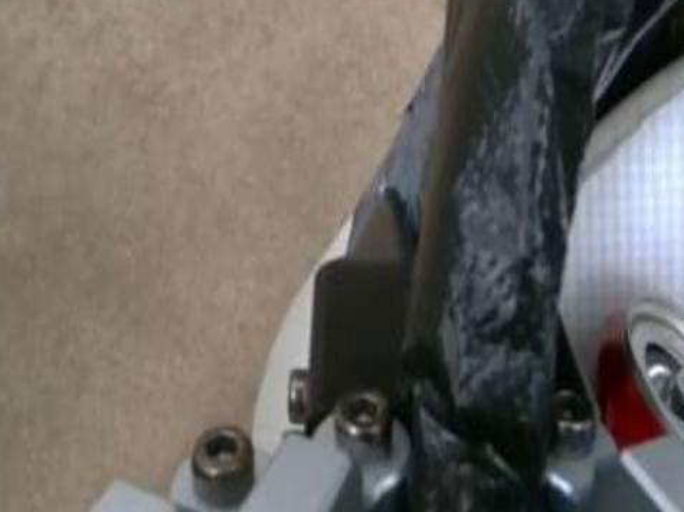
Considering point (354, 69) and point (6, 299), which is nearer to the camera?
point (6, 299)

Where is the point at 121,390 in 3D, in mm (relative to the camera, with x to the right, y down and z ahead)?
(-139, 63, 447)

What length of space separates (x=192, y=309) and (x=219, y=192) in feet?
0.243

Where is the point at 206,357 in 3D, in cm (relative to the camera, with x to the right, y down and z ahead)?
(-9.1, 5.1, 47.6)

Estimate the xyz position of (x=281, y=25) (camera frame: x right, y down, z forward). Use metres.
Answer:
(-0.052, -0.147, 0.598)

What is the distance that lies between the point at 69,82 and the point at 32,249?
0.101m

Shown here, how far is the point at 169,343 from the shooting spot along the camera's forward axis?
469 mm

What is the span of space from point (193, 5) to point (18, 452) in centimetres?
29.1

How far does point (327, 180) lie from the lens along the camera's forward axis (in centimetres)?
56.5

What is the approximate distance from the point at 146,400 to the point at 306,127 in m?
0.214

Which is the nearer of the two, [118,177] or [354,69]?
[118,177]

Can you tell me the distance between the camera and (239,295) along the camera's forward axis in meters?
0.500

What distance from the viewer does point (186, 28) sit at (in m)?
0.556

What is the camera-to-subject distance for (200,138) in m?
0.529

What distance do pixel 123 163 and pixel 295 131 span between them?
13.8 cm

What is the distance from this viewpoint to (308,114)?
580mm

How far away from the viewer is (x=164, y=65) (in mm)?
536

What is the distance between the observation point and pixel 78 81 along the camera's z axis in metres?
0.503

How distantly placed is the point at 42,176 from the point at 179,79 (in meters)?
0.118

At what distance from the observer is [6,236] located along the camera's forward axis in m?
0.448
